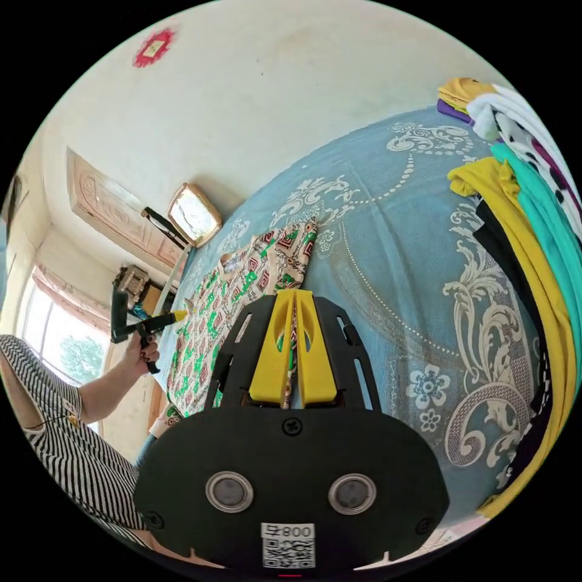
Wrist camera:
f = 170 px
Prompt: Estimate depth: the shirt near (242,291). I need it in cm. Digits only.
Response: 37.8

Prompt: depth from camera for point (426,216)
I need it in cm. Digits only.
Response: 16.3

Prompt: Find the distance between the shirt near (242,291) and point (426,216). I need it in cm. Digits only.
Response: 36.8

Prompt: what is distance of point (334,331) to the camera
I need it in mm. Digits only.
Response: 85

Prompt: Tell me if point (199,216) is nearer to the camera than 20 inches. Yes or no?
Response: no

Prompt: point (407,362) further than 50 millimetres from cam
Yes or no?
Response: yes

